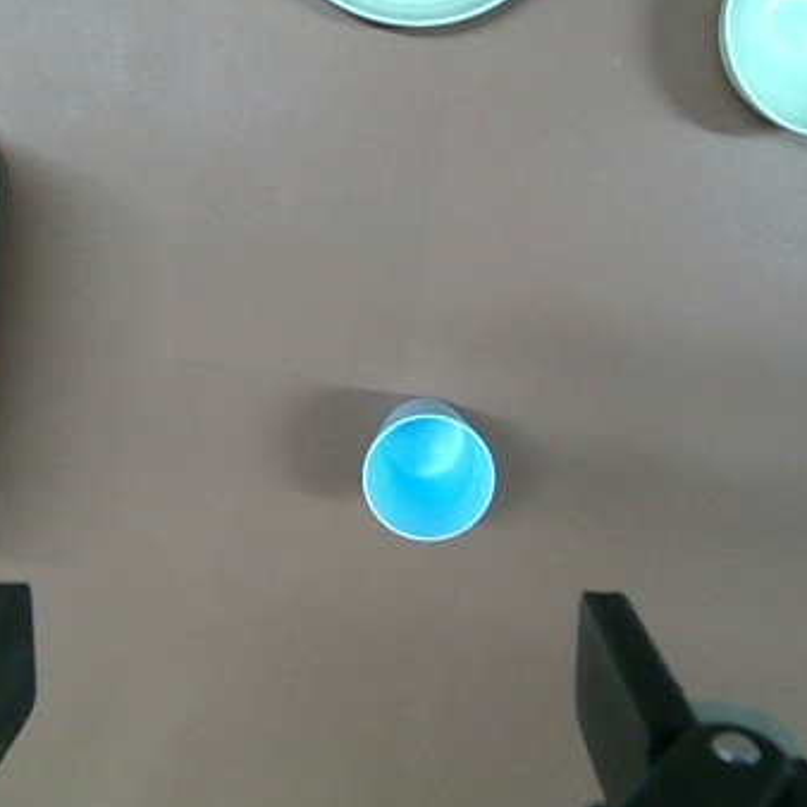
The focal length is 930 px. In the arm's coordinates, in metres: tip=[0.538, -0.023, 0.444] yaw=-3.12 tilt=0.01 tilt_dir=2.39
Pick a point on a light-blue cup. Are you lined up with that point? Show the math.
Light-blue cup: at (430, 471)
Spot straight below the gripper: (344, 320)
Error right in the image ≈ 0.055 m
Error up in the image ≈ -0.099 m
Image right, in the arm's axes = (cos(yaw), sin(yaw)) = (cos(-3.12), sin(-3.12)) = (-1.000, -0.022)
Image up, in the arm's axes = (-sin(yaw), cos(yaw)) = (0.022, -1.000)
Move = error right * image right + error up * image up = 0.055 * (-1.000, -0.022) + (-0.099) * (0.022, -1.000) = (-0.057, 0.098) m
Goal = tip + move = (0.538, -0.023) + (-0.057, 0.098) = (0.481, 0.075) m
Distance to move = sqrt((-0.057)^2 + 0.098^2) = 0.113 m
Lined up (within 0.02 m)? 0.113 >= 0.02, so no
